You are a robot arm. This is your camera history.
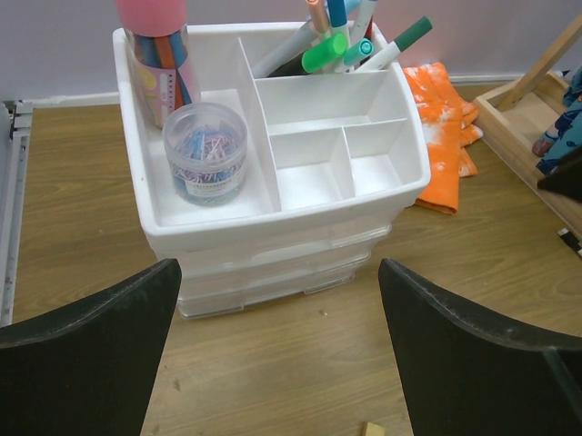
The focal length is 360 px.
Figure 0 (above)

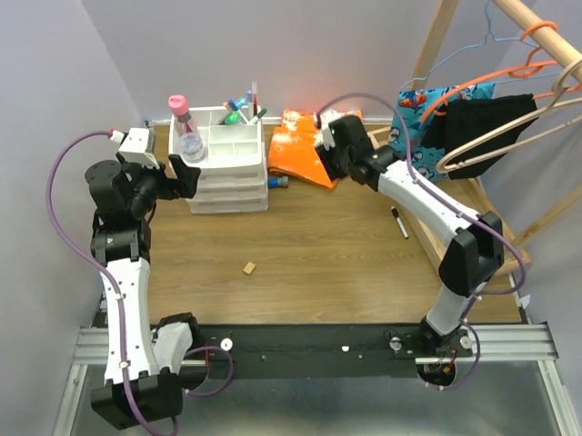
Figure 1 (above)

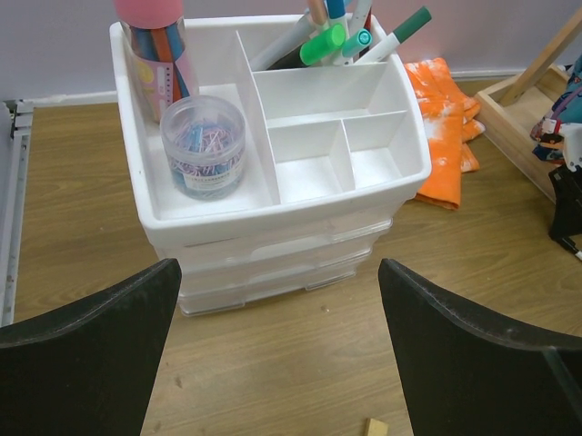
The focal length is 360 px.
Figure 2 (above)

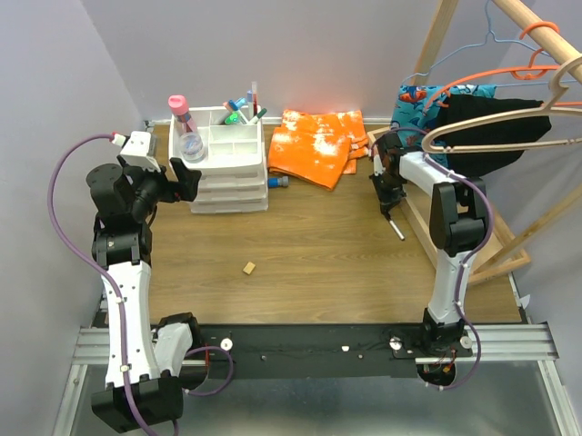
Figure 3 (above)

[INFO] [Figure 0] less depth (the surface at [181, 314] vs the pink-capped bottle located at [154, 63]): The pink-capped bottle located at [154, 63]
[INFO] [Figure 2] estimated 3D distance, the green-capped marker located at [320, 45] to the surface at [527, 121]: 62.0 centimeters
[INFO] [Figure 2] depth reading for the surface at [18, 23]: 48.0 centimeters
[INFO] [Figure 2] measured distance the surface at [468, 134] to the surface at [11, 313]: 74.0 centimeters
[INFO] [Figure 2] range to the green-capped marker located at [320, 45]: 27.7 centimeters
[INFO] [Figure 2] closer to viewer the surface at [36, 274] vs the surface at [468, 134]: The surface at [36, 274]
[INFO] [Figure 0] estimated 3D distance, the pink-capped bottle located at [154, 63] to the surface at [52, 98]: 44.9 centimeters
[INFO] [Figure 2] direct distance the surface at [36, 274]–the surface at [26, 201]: 10.9 centimeters
